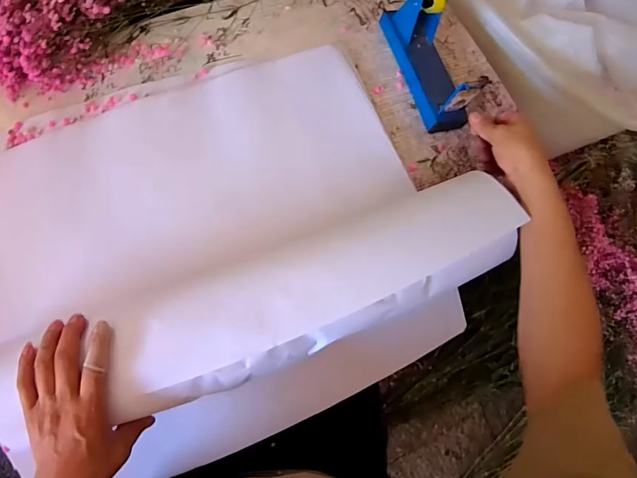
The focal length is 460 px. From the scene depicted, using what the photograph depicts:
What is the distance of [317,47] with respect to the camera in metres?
0.621

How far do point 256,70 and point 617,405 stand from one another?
1345 mm

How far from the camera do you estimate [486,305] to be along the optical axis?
3.809 ft

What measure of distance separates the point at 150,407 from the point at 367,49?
56.1cm

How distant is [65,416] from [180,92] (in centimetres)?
41.6

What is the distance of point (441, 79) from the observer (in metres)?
0.628

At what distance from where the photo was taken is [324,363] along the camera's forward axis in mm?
488

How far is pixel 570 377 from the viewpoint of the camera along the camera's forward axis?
360 millimetres

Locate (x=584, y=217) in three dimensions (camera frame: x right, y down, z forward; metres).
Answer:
(0.733, -0.046, 1.108)

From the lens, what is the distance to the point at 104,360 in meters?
0.368

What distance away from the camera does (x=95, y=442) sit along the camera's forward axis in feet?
1.126

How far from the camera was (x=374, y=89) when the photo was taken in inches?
24.69

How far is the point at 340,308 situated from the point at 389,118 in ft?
1.015

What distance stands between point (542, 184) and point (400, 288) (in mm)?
194

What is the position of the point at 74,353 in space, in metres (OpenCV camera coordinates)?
(-0.218, 0.108, 0.364)

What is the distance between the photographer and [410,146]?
617 mm

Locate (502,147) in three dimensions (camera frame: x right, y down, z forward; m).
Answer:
(0.215, -0.103, 0.495)
